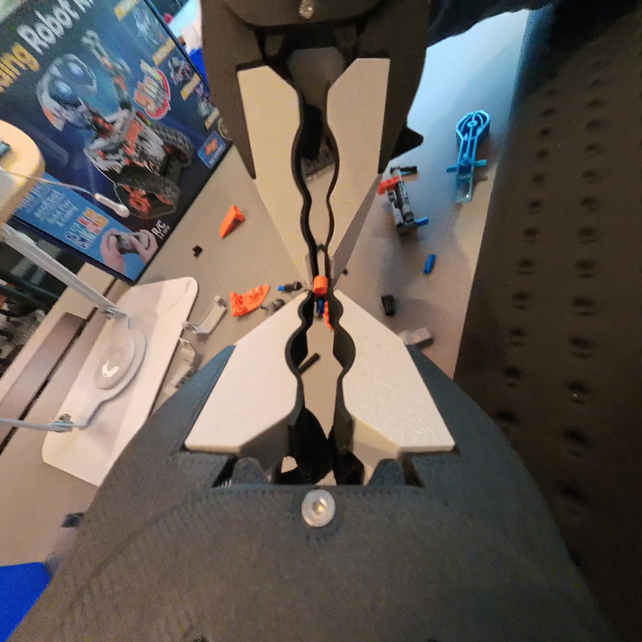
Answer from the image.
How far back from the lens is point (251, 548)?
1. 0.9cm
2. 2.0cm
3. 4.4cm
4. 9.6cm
3.
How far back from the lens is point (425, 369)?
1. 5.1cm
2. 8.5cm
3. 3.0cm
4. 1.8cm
2.
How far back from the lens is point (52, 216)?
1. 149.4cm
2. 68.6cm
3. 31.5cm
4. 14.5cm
3.
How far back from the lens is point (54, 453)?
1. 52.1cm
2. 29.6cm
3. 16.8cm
2.
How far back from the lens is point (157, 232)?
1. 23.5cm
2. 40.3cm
2.
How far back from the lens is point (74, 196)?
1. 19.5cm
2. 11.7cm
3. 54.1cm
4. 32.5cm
4.
